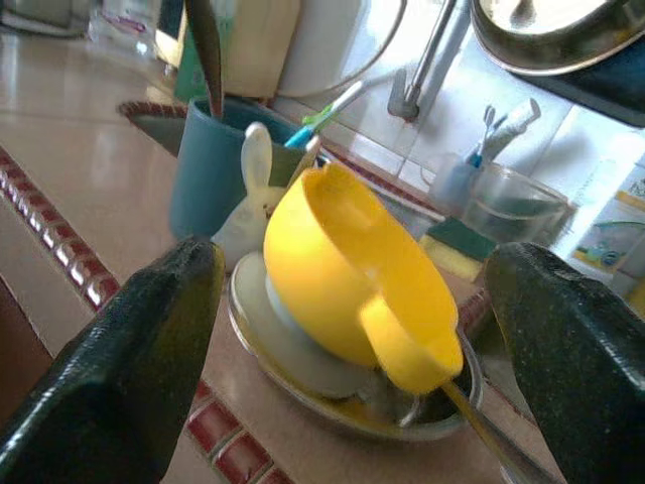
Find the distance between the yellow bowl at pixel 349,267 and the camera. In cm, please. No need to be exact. The camera is 16 cm from the yellow bowl at pixel 349,267.
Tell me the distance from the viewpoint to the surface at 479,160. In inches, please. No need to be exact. 23 in from the camera.
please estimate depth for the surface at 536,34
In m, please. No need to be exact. Estimated at 0.51 m.
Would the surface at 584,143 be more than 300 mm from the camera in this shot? yes
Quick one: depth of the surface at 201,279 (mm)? Around 81 mm.
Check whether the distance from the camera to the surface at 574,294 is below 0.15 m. yes
